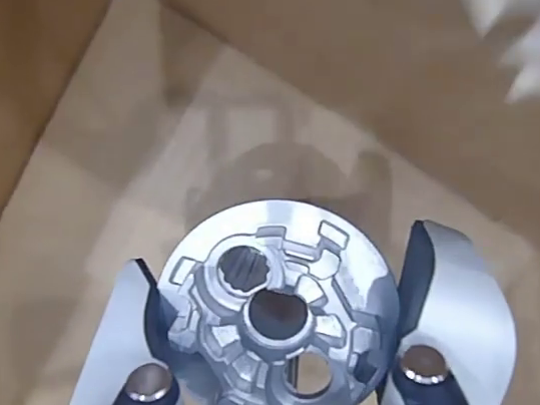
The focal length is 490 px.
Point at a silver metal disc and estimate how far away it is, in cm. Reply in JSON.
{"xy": [267, 288], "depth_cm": 11.3}
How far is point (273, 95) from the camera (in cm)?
19.0
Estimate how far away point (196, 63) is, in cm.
18.8
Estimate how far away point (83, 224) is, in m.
0.200
